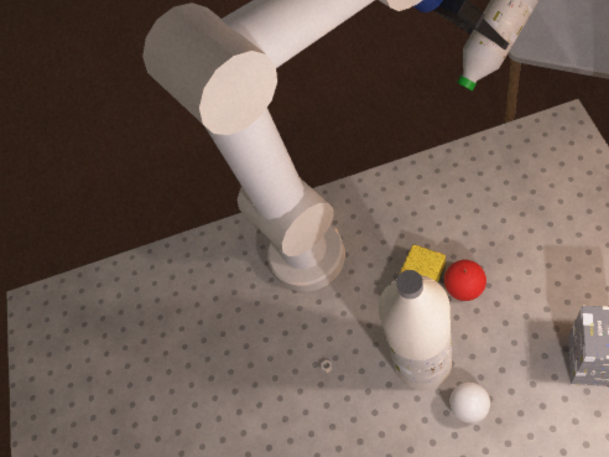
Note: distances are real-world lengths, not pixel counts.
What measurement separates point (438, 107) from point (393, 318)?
1.632 metres

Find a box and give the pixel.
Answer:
(603, 346)

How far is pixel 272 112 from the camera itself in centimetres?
242.4

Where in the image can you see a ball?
(469,403)

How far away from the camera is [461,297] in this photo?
1004 millimetres

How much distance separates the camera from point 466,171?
114.8 centimetres

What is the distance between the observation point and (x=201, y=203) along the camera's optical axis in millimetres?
2295

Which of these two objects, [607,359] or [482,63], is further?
[482,63]

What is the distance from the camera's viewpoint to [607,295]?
39.10 inches

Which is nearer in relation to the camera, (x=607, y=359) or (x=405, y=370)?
(x=607, y=359)

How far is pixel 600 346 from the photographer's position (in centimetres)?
83.5

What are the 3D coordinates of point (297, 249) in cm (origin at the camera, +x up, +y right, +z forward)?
(-3.1, -1.0, 97.5)

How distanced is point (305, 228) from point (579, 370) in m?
0.430

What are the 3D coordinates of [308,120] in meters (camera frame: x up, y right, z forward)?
(0.389, 0.016, 2.370)

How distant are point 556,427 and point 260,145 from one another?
0.578 m

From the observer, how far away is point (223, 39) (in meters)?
0.667

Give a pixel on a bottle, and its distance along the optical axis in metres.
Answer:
[417,330], 0.775 metres

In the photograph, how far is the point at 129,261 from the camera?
47.45 inches

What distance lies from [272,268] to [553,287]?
45.3 cm
